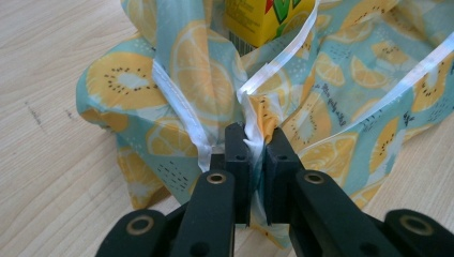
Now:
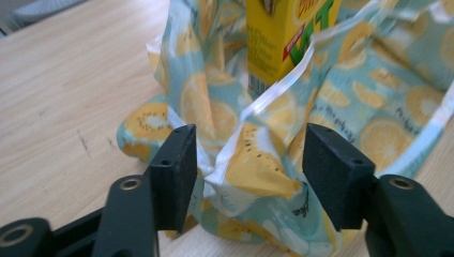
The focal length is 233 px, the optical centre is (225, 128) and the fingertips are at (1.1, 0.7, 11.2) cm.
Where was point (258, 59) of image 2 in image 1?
[238, 11]
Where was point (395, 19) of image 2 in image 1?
out of view
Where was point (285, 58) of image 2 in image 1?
[268, 10]
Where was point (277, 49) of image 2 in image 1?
[260, 0]
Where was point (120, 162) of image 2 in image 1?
[84, 136]
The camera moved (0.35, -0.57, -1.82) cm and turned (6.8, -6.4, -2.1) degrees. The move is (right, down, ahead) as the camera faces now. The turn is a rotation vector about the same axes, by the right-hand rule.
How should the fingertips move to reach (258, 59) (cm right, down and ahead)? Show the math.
Same point in image 1: (238, 11)
Lens distortion: small
Corrected for the turn = (238, 11) rotated by (-6.8, 6.4, 2.1) degrees = (267, 44)
Parallax in y = 44 − 59 = -15 px
Pixels from centre = 44 − 128 = -84 px
Depth = (focal length × move down − pixels from centre × move ahead) ÷ parallax = (233 × (-0.57) − (-84) × (-1.82)) ÷ (-15) = (-132.81 − 152.88) ÷ (-15) = -285.69 ÷ (-15) = 19.0 cm
Right of the camera = (x − centre x) × depth ÷ focal length = (258 − 225) × 19.0 ÷ 233 = 2.7 cm
Down from the camera = (y − centre y) × depth ÷ focal length = (59 − 128) × 19.0 ÷ 233 = -5.6 cm
From the fingertips = (right, down, depth) − fingertips = (2.7, -5.6, 19.0) − (1.1, 0.7, 11.2) = (1.6, -6.3, 7.8) cm
If I closed now, would that point be between the fingertips? no
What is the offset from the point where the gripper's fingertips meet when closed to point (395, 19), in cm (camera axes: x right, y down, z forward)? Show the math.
Same point in image 1: out of view, so can't triangulate
Estimated depth ≈ 20.2 cm
Right of the camera ≈ 14.9 cm
Down from the camera ≈ -9.5 cm
From the fingertips = (right, down, depth) − fingertips = (14.9, -9.5, 20.2) − (1.1, 0.7, 11.2) = (13.8, -10.2, 9.0) cm
If I closed now, would that point be between the fingertips? no
